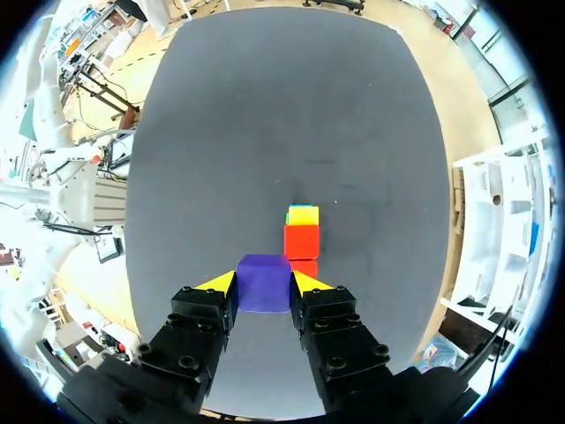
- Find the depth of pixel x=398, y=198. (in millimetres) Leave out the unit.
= 264
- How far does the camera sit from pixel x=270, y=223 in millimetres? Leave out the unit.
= 278
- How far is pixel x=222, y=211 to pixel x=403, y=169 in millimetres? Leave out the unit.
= 318
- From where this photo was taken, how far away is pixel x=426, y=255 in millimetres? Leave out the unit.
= 254
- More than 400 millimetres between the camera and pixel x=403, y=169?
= no
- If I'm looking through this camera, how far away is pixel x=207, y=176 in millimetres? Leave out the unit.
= 289
